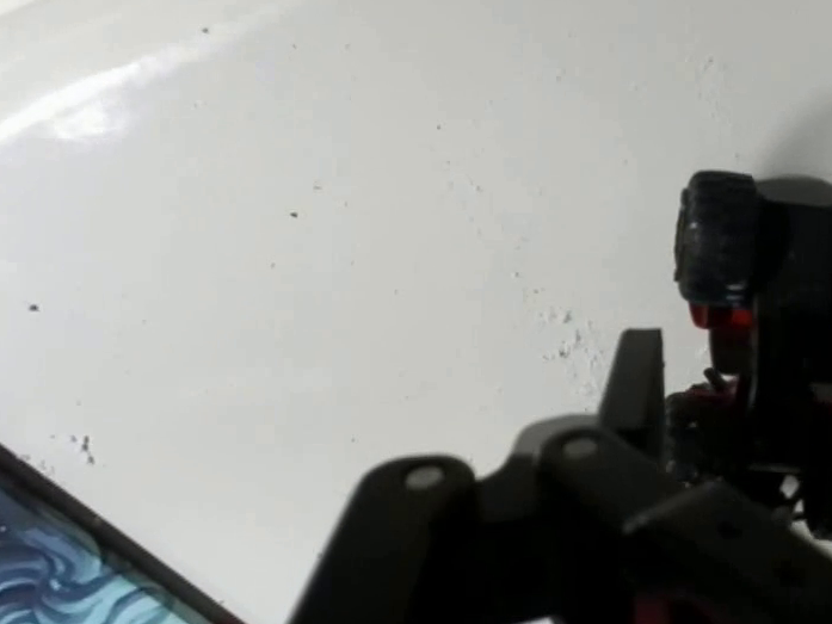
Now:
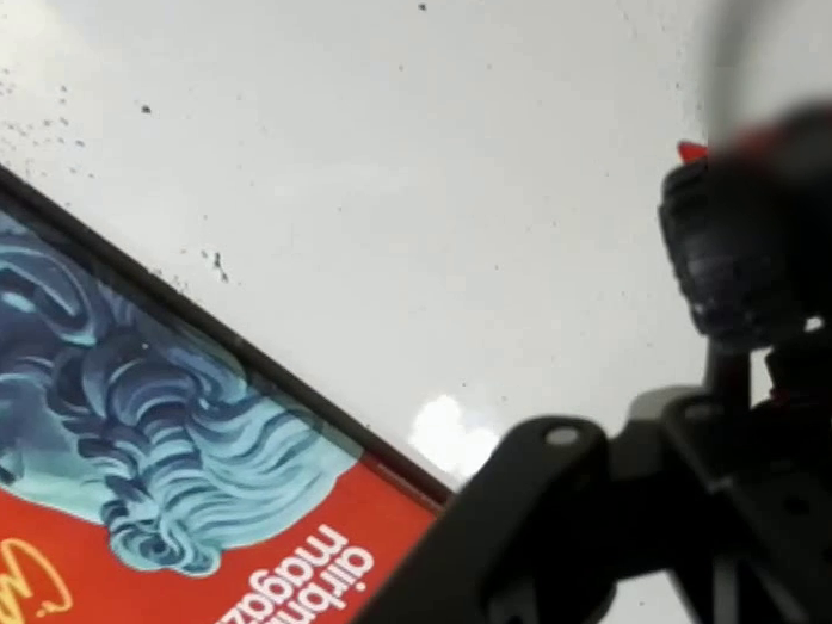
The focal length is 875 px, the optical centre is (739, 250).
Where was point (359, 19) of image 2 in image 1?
[237, 227]
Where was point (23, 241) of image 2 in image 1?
out of view
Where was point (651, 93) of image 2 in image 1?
[492, 283]
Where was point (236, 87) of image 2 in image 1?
[121, 286]
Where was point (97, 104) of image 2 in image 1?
out of view
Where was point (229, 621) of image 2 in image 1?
out of view
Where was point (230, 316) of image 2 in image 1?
[92, 498]
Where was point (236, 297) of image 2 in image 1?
[101, 480]
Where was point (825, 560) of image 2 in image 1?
on the gripper
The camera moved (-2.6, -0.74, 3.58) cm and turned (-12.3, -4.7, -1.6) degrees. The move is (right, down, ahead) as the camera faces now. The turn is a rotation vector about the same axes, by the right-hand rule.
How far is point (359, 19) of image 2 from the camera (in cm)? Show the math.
Same point in image 1: (237, 227)
Lens distortion: small
Without the rotation = (237, 227) rotated by (12.3, 4.7, 1.6) degrees = (319, 27)
Disparity in x = 319 - 359 = -40 px
Pixels from centre = 319 - 739 = -420 px
Depth = (focal length * move right - pixels from centre * move ahead) / disparity = (875 * (-2.6) - (-420) * 3.58) / (-40) = (-2275 - (-1503.6)) / (-40) = -771.4 / (-40) = 19.3 cm
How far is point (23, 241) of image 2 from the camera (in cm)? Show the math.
Same point in image 1: out of view, so can't triangulate
Depth by eye ≈ 19.5 cm
